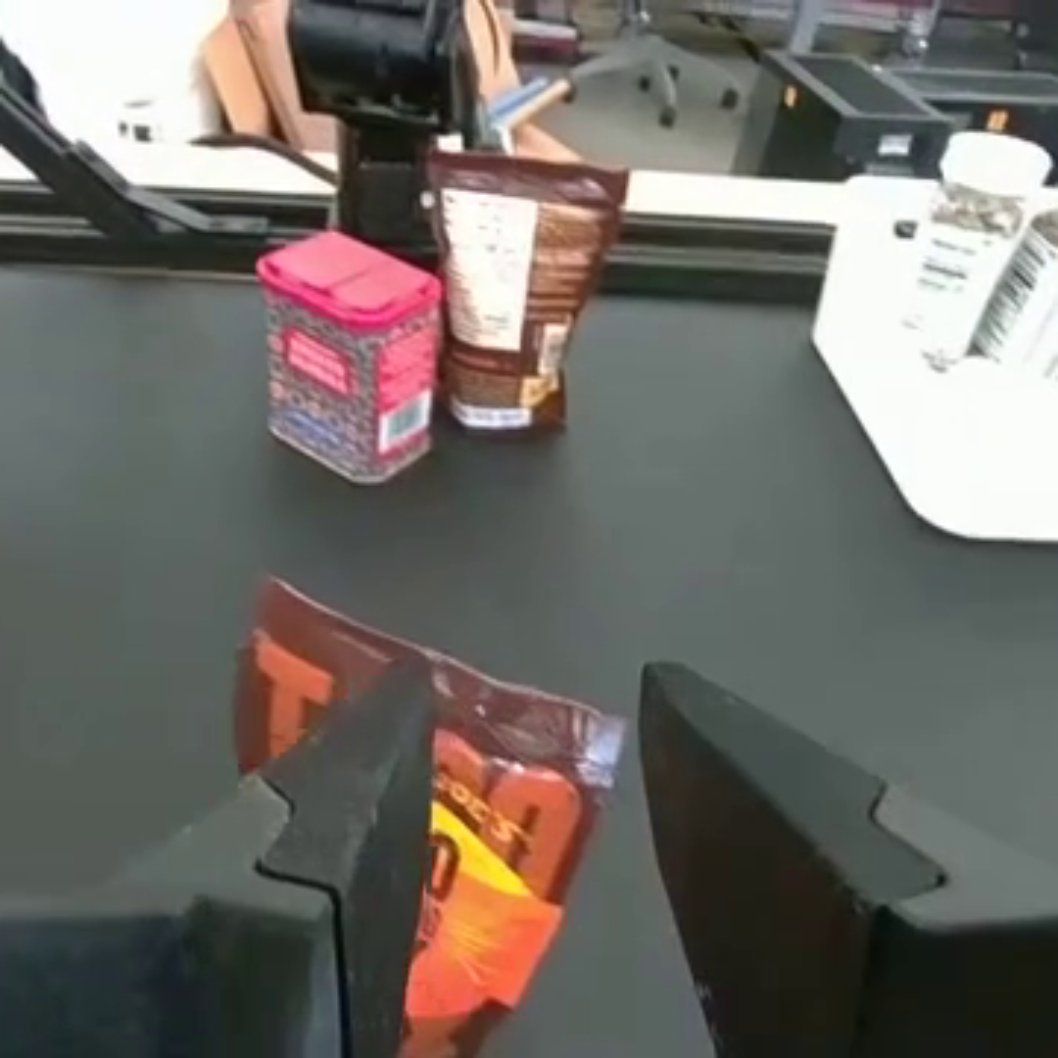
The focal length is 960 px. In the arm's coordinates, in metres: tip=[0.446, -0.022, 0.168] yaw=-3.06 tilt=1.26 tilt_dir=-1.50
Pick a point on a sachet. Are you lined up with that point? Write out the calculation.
Sachet: at (456, 792)
Going straight down, the gripper lands: below the picture
Error right in the picture: about -0.008 m
Error up in the picture: about 0.038 m
Picture right, in the arm's axes = (cos(yaw), sin(yaw)) = (cos(-3.06), sin(-3.06)) = (-0.997, -0.082)
Picture up, in the arm's axes = (-sin(yaw), cos(yaw)) = (0.082, -0.997)
Move = error right * picture right + error up * picture up = -0.008 * (-0.997, -0.082) + 0.038 * (0.082, -0.997) = (0.011, -0.037) m
Goal = tip + move = (0.446, -0.022) + (0.011, -0.037) = (0.457, -0.059) m
Length of the move = sqrt(0.011^2 + (-0.037)^2) = 0.039 m
Lined up (within 0.02 m)? 0.039 >= 0.02, so no
